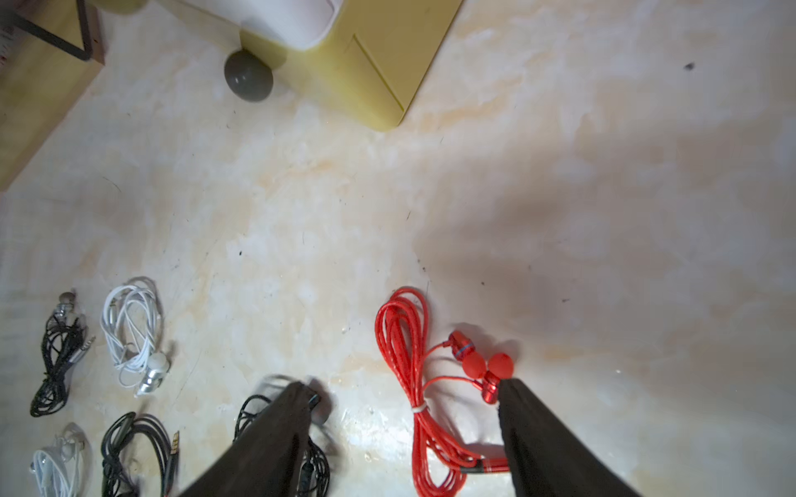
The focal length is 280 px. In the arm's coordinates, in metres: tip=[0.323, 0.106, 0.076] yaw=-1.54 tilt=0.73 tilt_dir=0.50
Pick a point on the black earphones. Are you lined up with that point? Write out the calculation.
Black earphones: pixel (319, 471)
Spot straight below the gripper: (447, 360)
Error right in the picture ~ -0.079 m
Error up in the picture ~ -0.065 m
Picture right, in the arm's axes = (cos(yaw), sin(yaw)) = (cos(-1.54), sin(-1.54)) = (0.031, -1.000)
Picture up, in the arm's axes = (-sin(yaw), cos(yaw)) = (1.000, 0.031)
Move = error right * picture right + error up * picture up = -0.079 * (0.031, -1.000) + (-0.065) * (1.000, 0.031) = (-0.067, 0.077) m
Goal = tip + move = (0.323, 0.106) + (-0.067, 0.077) = (0.256, 0.183) m
Length of the move = sqrt((-0.067)**2 + 0.077**2) = 0.102 m
Lined up (within 0.02 m)? 0.102 >= 0.02, so no
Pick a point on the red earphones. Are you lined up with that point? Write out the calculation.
Red earphones: pixel (400, 344)
Spot straight below the gripper: (447, 360)
Error right in the picture ~ -0.026 m
Error up in the picture ~ 0.008 m
Picture right, in the arm's axes = (cos(yaw), sin(yaw)) = (cos(-1.54), sin(-1.54)) = (0.031, -1.000)
Picture up, in the arm's axes = (-sin(yaw), cos(yaw)) = (1.000, 0.031)
Move = error right * picture right + error up * picture up = -0.026 * (0.031, -1.000) + 0.008 * (1.000, 0.031) = (0.007, 0.026) m
Goal = tip + move = (0.323, 0.106) + (0.007, 0.026) = (0.330, 0.132) m
Length of the move = sqrt(0.007**2 + 0.026**2) = 0.027 m
Lined up (within 0.02 m)? 0.027 >= 0.02, so no
